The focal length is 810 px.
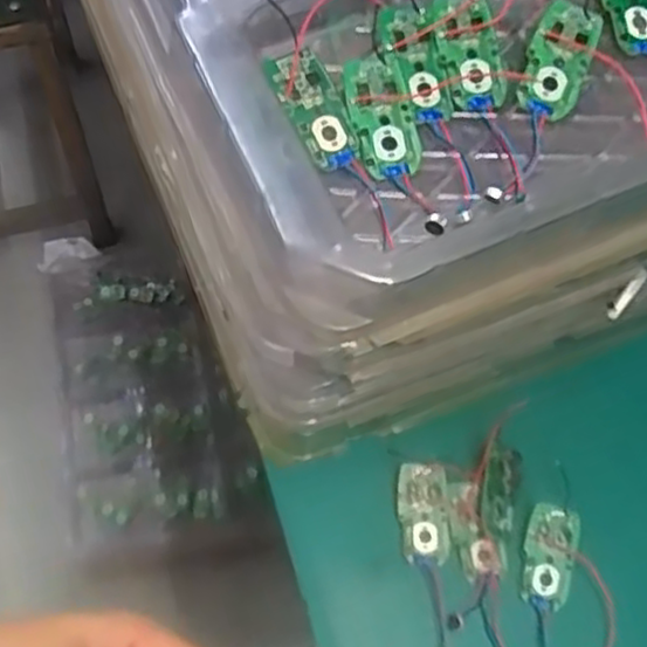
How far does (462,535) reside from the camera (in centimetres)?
32.8

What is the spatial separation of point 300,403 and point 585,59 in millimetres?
152

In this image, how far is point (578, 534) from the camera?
0.329 m

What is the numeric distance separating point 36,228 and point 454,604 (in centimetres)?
99.7

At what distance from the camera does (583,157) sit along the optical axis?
9.90 inches

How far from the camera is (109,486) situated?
3.269 ft

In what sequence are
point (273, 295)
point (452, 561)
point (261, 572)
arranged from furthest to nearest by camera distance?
point (261, 572) > point (452, 561) > point (273, 295)

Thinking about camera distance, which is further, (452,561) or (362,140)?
(452,561)

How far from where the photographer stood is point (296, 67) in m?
0.245

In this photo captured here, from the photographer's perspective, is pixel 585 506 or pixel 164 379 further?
pixel 164 379

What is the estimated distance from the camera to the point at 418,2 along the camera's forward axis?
25.8 centimetres

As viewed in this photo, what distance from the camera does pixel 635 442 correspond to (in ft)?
1.144

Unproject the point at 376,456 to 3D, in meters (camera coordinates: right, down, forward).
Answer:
(0.021, 0.054, 0.340)

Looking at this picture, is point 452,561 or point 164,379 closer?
point 452,561

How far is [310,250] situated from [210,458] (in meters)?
0.813

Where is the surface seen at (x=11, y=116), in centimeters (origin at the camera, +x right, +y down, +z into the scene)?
(-53.0, -35.1, 133.1)

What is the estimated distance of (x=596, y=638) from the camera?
318mm

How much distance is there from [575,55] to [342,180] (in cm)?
8.5

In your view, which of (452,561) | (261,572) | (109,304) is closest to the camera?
(452,561)

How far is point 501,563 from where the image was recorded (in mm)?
325

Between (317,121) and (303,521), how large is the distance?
16.6 cm

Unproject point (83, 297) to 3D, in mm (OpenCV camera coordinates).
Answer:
(-331, -36, 1100)

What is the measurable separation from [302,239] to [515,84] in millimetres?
90
